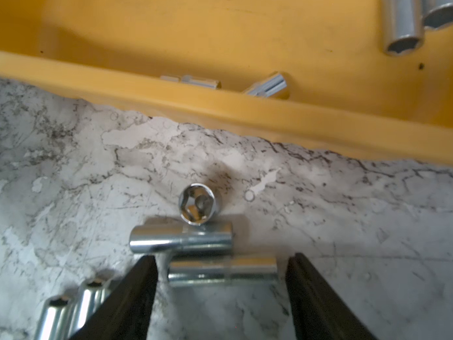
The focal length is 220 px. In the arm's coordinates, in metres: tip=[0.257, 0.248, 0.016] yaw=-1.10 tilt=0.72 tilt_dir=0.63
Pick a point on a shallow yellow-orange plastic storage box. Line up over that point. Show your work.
Shallow yellow-orange plastic storage box: pixel (47, 19)
Going straight down, the gripper lands at: (223, 271)
Gap right in the picture ≈ -0.106 m
Gap up in the picture ≈ 0.126 m
Picture right, in the arm's axes = (cos(yaw), sin(yaw)) = (cos(-1.10), sin(-1.10)) = (0.454, -0.891)
Picture up, in the arm's axes = (-sin(yaw), cos(yaw)) = (0.891, 0.454)
Move = gap right × picture right + gap up × picture up = -0.106 × (0.454, -0.891) + 0.126 × (0.891, 0.454) = (0.064, 0.152) m
Goal = tip + move = (0.257, 0.248) + (0.064, 0.152) = (0.321, 0.400) m
Distance to move = √(0.064² + 0.152²) = 0.165 m
Lined up already (within 0.02 m)? 0.165 ≥ 0.02, so no
